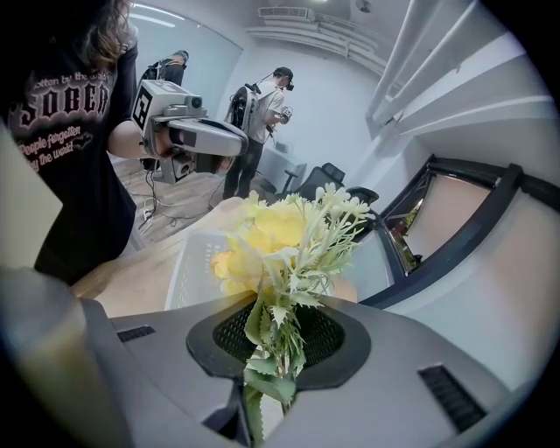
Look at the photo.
distance from camera to pixel (353, 141), in feet? Roughly is fine.
=> Pixel (353, 141) sits about 6 feet away.
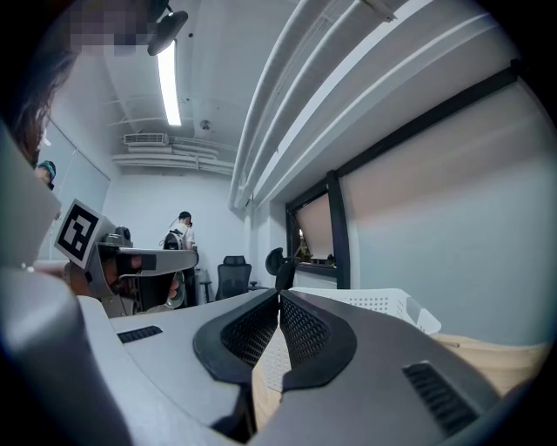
distance from camera to the white basket at (374, 305), in feet? Roughly is fine.
=> The white basket at (374, 305) sits about 1 foot away.
